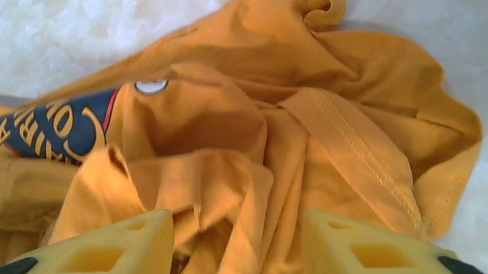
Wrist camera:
The along-axis distance from the fingertips to the cloth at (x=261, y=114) works out to 0.091 metres.
Aligning the TCP with the cloth requires a shift to the right.
